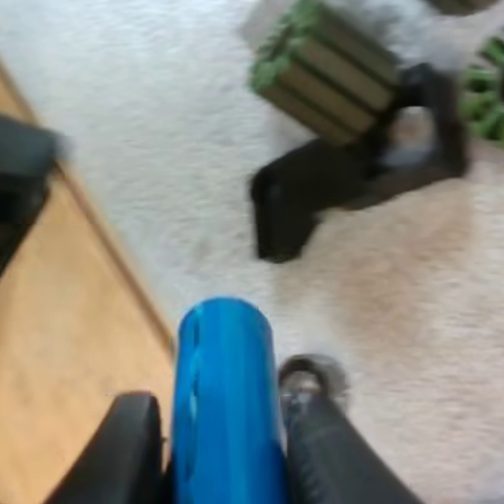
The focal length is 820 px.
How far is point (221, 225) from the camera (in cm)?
37.2
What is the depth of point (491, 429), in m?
0.269
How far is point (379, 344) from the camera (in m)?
0.304
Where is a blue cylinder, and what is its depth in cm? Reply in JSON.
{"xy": [228, 452], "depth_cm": 10.6}
